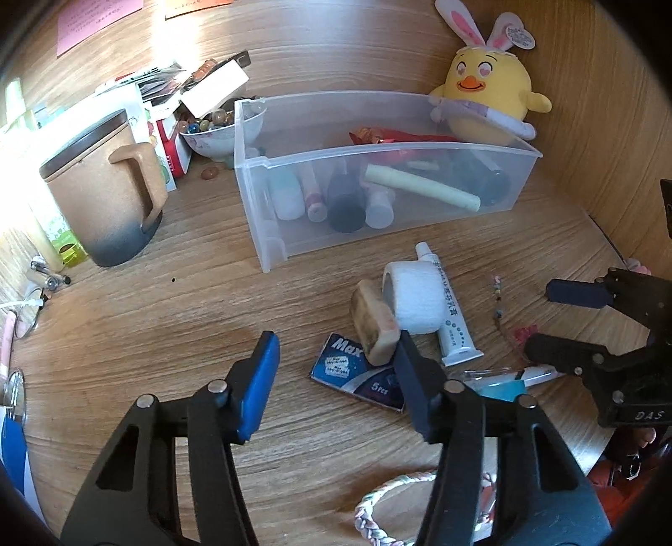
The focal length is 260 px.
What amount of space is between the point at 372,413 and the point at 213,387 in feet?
0.250

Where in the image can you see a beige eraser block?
(374, 324)

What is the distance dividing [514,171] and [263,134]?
0.805 ft

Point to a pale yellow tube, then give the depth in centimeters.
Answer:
(420,185), 15.8 centimeters

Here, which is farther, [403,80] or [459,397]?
[403,80]

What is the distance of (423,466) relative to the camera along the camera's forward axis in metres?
0.092

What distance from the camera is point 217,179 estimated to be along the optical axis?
244 millimetres

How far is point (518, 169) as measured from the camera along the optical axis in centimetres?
17.4

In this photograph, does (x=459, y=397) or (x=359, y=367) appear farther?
(x=359, y=367)

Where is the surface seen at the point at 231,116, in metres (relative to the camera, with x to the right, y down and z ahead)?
(-0.110, -0.163, 0.221)

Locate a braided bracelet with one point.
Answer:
(399, 504)

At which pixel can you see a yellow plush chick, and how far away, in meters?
(487, 88), 0.241 meters

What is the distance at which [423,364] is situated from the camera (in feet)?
0.279

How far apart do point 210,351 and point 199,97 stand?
0.829 feet

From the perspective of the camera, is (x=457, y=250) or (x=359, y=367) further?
(x=457, y=250)

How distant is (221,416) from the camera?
6.3 cm

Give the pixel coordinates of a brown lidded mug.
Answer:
(105, 189)

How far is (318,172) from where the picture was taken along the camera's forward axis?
4.92 inches

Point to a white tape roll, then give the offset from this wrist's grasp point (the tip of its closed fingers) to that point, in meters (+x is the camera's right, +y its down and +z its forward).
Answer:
[420, 298], offset (0.038, -0.023, -0.019)

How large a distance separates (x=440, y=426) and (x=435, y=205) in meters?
0.159

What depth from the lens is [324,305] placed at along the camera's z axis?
0.493ft

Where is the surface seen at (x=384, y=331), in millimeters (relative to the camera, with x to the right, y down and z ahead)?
(20, 24, 103)

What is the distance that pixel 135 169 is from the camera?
5.41 inches
